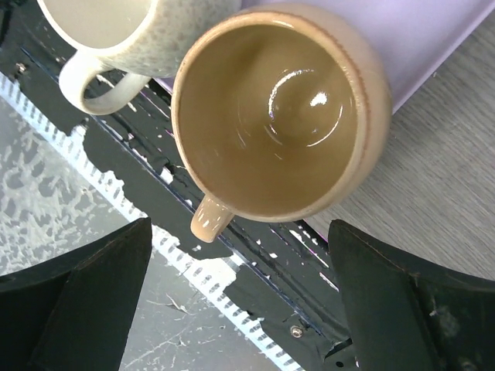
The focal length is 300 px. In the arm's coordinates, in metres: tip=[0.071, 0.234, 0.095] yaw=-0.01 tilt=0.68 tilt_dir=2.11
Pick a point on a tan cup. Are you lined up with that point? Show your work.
Tan cup: at (282, 102)
Going straight down, the gripper lands at: (286, 179)
Error right in the image ~ 0.001 m
Error up in the image ~ 0.056 m
Image right, in the arm's axes = (cos(yaw), sin(yaw)) = (cos(-0.01), sin(-0.01)) = (1.000, -0.010)
Image up, in the arm's axes = (-sin(yaw), cos(yaw)) = (0.010, 1.000)
Move = error right * image right + error up * image up = 0.001 * (1.000, -0.010) + 0.056 * (0.010, 1.000) = (0.002, 0.056) m
Goal = tip + move = (0.071, 0.234) + (0.002, 0.056) = (0.073, 0.290) m
Length of the move = sqrt(0.002**2 + 0.056**2) = 0.056 m
Lined up (within 0.02 m)? 0.056 >= 0.02, so no
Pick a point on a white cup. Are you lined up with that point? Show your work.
White cup: at (141, 38)
Going straight down, the gripper lands at: (286, 179)
Error right in the image ~ -0.046 m
Error up in the image ~ 0.087 m
Image right, in the arm's axes = (cos(yaw), sin(yaw)) = (cos(-0.01), sin(-0.01)) = (1.000, -0.010)
Image up, in the arm's axes = (-sin(yaw), cos(yaw)) = (0.010, 1.000)
Move = error right * image right + error up * image up = -0.046 * (1.000, -0.010) + 0.087 * (0.010, 1.000) = (-0.045, 0.087) m
Goal = tip + move = (0.071, 0.234) + (-0.045, 0.087) = (0.026, 0.321) m
Length of the move = sqrt((-0.045)**2 + 0.087**2) = 0.098 m
Lined up (within 0.02 m)? 0.098 >= 0.02, so no
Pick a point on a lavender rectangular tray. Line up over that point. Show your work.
Lavender rectangular tray: at (414, 34)
Going straight down, the gripper lands at: (286, 179)
Error right in the image ~ 0.071 m
Error up in the image ~ 0.093 m
Image right, in the arm's axes = (cos(yaw), sin(yaw)) = (cos(-0.01), sin(-0.01)) = (1.000, -0.010)
Image up, in the arm's axes = (-sin(yaw), cos(yaw)) = (0.010, 1.000)
Move = error right * image right + error up * image up = 0.071 * (1.000, -0.010) + 0.093 * (0.010, 1.000) = (0.072, 0.092) m
Goal = tip + move = (0.071, 0.234) + (0.072, 0.092) = (0.143, 0.326) m
Length of the move = sqrt(0.072**2 + 0.092**2) = 0.117 m
Lined up before the move (within 0.02 m)? 0.117 >= 0.02, so no
